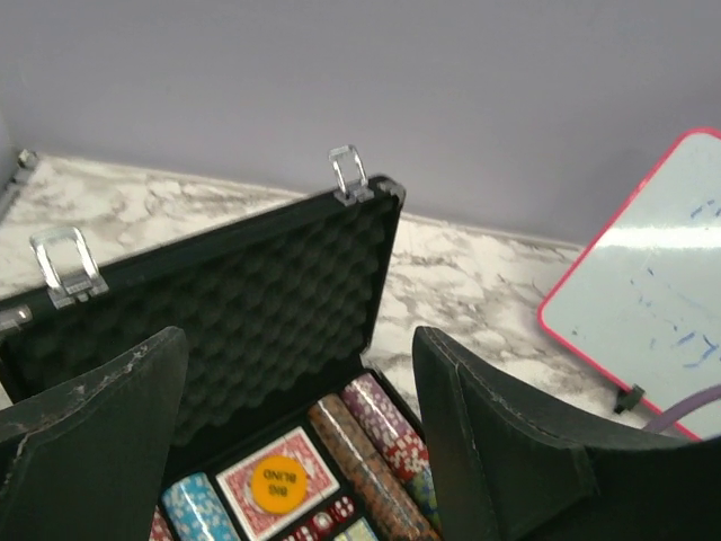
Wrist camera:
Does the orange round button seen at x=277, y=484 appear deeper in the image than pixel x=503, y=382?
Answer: Yes.
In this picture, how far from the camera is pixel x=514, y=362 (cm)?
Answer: 61.6 centimeters.
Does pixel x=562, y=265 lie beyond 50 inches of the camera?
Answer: No.
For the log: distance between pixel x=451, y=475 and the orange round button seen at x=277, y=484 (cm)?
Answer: 34.7 centimeters.
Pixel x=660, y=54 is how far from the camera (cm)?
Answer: 57.7 centimeters.
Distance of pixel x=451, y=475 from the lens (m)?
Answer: 0.109 meters.
